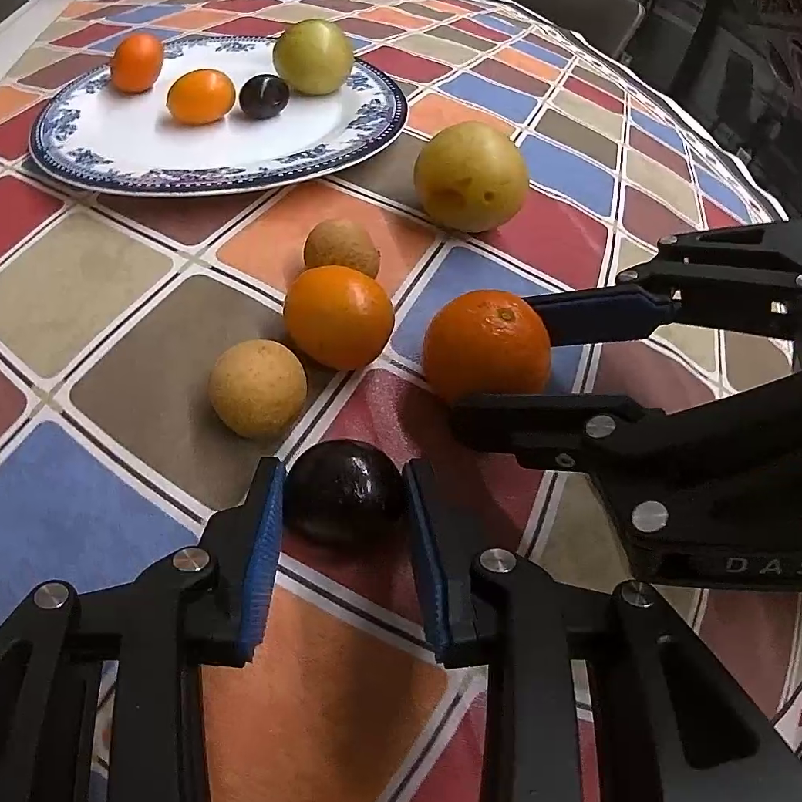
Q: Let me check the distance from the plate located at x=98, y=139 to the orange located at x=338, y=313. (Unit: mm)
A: 184
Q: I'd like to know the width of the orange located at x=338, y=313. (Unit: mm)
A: 32
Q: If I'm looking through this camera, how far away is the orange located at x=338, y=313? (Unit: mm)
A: 134
